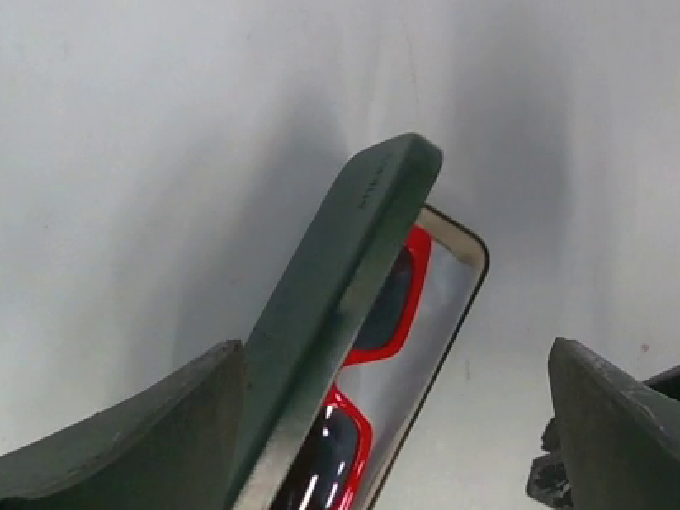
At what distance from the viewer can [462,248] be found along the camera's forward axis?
306 millimetres

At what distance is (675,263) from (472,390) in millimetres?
138

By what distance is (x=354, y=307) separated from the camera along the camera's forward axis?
0.688ft

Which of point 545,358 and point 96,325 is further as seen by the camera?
point 545,358

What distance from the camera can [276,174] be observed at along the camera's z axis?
11.41 inches

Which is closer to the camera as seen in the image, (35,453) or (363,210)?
(35,453)

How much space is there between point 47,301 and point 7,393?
0.04 m

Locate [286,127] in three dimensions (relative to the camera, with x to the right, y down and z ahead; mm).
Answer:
(-23, -57, 293)

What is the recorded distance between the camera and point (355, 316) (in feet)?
0.69

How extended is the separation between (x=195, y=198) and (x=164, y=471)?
0.19 m

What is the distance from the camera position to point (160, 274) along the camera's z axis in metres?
0.28

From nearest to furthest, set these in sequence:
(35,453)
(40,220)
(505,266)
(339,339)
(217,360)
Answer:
(35,453) < (217,360) < (339,339) < (40,220) < (505,266)

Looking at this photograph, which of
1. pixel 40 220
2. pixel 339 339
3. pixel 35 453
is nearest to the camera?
pixel 35 453

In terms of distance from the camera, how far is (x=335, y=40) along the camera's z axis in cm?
30.2

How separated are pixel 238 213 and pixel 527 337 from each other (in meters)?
0.15

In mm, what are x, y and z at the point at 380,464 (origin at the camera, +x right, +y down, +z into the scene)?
(18, 94, 286)

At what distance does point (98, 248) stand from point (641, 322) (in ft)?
0.87

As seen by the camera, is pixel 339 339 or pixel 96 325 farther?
pixel 96 325

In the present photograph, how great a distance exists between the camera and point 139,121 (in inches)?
10.98

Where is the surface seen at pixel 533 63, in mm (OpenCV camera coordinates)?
(100, -99, 325)

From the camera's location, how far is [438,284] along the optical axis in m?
0.30

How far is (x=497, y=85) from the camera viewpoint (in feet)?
1.05

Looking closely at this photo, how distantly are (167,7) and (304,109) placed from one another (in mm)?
72
